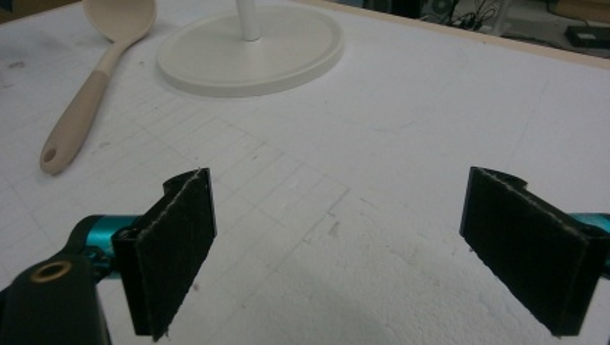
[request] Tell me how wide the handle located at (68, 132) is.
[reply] roughly 0.9 in
